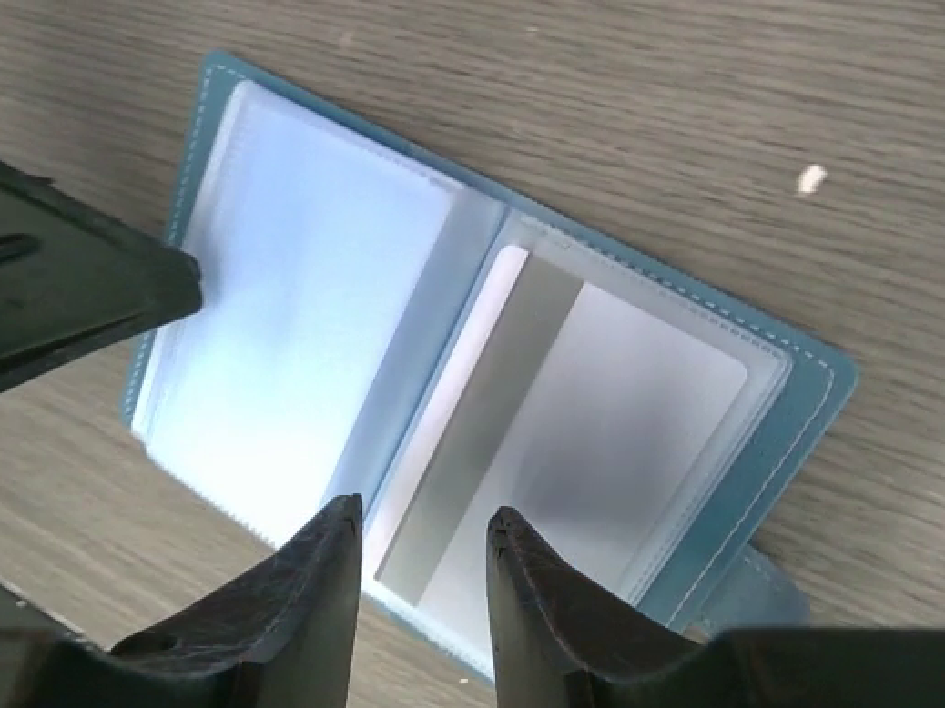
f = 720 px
1. Does the extended centerline of the gripper come within 1 centimetre of the blue card holder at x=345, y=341? Yes or no?
No
2. Depth estimate for the blue card holder, please.
About 15.8 centimetres from the camera.
